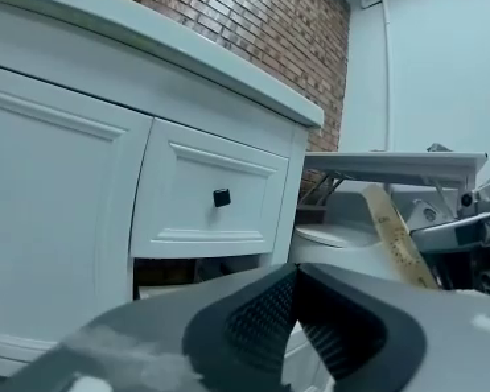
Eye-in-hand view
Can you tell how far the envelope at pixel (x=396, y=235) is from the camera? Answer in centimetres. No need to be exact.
17 centimetres
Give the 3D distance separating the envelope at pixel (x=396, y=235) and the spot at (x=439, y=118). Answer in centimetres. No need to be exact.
112 centimetres
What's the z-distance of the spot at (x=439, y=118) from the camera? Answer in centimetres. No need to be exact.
70 centimetres
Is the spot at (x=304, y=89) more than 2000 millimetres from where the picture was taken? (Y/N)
N
